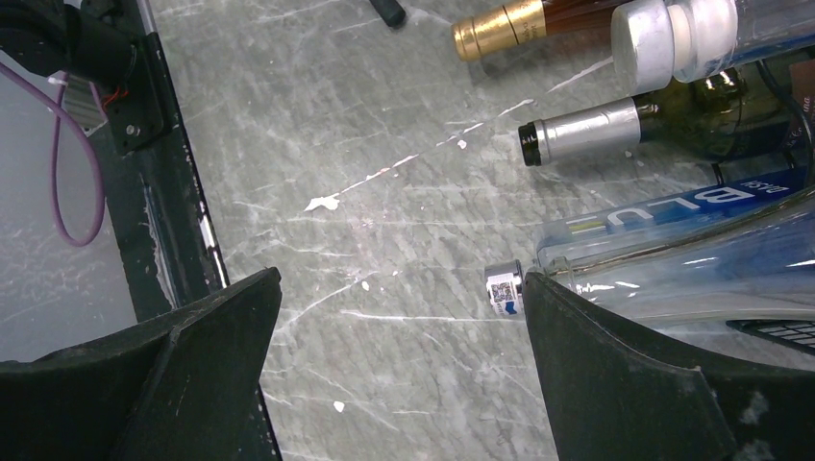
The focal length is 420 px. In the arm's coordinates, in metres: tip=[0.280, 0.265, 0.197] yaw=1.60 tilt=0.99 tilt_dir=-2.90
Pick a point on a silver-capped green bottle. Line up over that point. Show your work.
Silver-capped green bottle: at (615, 120)
Going straight down, the gripper lands at: (484, 271)
Offset right in the image ≈ 0.090 m
Offset up in the image ≈ 0.090 m
Image right, in the arm's axes = (cos(yaw), sin(yaw)) = (cos(1.60), sin(1.60)) = (-0.029, 1.000)
Image up, in the arm's axes = (-sin(yaw), cos(yaw)) = (-1.000, -0.029)
Move = offset right * image right + offset up * image up = 0.090 * (-0.029, 1.000) + 0.090 * (-1.000, -0.029) = (-0.093, 0.087) m
New position = tip + move = (0.280, 0.265) + (-0.093, 0.087) = (0.187, 0.352) m
Length of the move = sqrt((-0.093)^2 + 0.087^2) = 0.127 m
Lined up before moving (within 0.02 m)? 0.127 >= 0.02, so no
